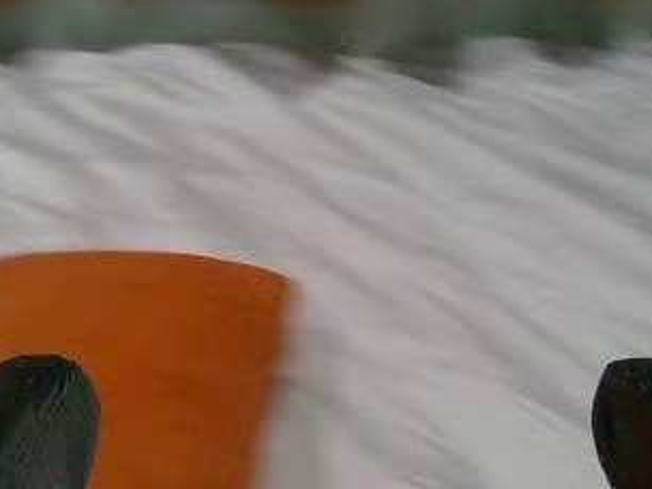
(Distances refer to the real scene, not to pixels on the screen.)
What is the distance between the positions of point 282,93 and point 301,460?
0.49 m

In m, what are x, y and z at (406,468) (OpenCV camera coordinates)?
(0.043, 0.120, 0.454)

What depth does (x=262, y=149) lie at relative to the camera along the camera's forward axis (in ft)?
2.61

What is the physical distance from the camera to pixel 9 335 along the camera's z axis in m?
0.42

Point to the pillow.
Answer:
[129, 397]

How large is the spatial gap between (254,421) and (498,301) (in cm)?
23.0

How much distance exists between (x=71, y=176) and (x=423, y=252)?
0.33 m

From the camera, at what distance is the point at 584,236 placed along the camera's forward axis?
0.63 m

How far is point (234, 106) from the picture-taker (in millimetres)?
862

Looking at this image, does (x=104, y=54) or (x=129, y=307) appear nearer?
(x=129, y=307)

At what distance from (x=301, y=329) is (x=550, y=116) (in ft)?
1.19

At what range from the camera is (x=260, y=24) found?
0.95 metres

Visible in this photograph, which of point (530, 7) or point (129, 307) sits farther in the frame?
point (530, 7)

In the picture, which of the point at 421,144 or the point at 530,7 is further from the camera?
the point at 530,7

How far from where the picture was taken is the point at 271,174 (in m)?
0.76

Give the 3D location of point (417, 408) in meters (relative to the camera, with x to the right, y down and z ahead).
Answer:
(0.053, 0.096, 0.498)

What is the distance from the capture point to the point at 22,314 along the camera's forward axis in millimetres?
437

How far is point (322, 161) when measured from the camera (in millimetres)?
770
